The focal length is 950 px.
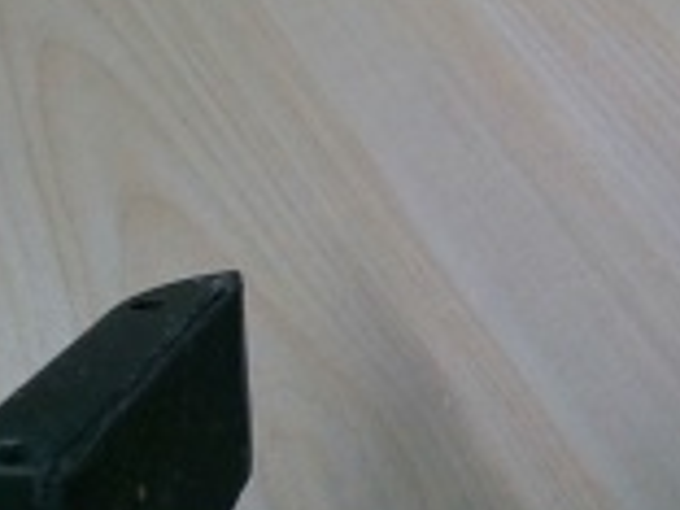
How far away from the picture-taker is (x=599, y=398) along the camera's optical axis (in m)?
0.132

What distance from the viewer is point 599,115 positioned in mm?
156

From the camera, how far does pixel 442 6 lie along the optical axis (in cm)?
17.6

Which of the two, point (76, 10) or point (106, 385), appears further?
point (76, 10)

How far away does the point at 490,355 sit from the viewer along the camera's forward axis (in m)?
0.139

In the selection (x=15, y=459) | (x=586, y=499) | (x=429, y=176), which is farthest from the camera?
(x=429, y=176)

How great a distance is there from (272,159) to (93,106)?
0.037 metres

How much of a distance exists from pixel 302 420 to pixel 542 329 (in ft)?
0.123

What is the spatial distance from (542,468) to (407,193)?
0.051 m

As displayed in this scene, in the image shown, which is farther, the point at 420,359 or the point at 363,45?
the point at 363,45

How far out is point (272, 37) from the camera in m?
0.181

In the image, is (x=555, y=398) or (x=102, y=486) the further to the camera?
(x=555, y=398)

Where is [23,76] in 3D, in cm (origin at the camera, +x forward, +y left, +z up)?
(18.9, 5.7, 3.3)

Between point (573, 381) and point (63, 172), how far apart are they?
96 millimetres

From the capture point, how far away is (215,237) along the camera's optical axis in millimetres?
161

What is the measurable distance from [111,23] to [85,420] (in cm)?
13.6

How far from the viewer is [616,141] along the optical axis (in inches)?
6.02

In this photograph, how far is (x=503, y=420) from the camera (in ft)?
0.438

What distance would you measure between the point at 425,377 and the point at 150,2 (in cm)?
9.8

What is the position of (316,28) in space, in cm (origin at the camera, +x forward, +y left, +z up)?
(18.0, 0.4, 4.2)

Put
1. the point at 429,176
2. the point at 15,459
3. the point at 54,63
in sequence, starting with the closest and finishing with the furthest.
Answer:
the point at 15,459 < the point at 429,176 < the point at 54,63

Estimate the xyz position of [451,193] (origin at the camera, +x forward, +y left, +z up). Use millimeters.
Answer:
(155, -19, 10)

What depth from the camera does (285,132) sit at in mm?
169
